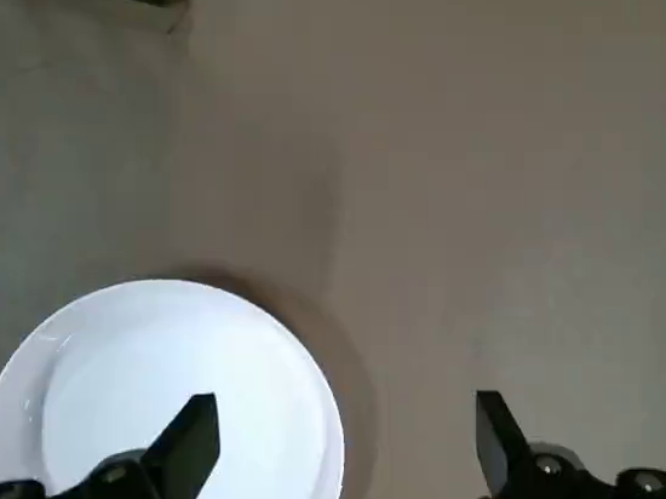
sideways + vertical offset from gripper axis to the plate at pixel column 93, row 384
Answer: Left by 0.147m, down by 0.038m.
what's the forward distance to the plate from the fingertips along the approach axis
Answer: About 0.095m.
